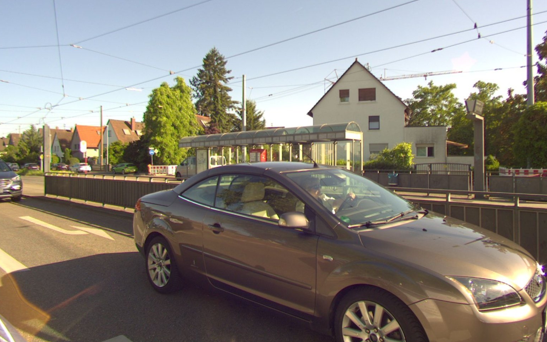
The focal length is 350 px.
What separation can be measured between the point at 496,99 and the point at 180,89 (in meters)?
40.4

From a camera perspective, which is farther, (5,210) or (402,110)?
(402,110)

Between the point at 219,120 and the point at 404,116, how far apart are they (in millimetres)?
30417

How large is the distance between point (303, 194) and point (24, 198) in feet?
51.7

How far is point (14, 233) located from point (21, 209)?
4724mm

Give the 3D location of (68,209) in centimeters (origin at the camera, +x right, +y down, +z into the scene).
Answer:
(-646, 116, 1157)

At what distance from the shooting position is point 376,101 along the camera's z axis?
35.1 m

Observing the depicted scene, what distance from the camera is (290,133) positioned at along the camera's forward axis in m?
16.7

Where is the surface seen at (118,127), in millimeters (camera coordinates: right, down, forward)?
(-31363, -8530, 73131)

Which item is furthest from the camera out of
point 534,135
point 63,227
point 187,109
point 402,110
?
point 187,109

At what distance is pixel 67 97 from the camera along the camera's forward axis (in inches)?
824

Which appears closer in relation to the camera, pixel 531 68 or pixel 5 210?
pixel 5 210

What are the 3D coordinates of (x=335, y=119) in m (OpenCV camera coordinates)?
(6.48, -5.26, 36.39)

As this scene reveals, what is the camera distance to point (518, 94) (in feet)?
77.8

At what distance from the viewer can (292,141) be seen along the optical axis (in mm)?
16364

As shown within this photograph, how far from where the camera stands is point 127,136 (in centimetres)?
7304

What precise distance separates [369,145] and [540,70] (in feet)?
52.3

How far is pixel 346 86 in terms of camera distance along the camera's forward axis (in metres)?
36.0

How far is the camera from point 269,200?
4.82 meters

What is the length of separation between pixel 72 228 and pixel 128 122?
2884 inches

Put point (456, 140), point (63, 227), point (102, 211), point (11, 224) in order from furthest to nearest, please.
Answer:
point (456, 140)
point (102, 211)
point (11, 224)
point (63, 227)

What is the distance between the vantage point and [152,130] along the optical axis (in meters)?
45.5

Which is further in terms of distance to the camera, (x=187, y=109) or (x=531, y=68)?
(x=187, y=109)
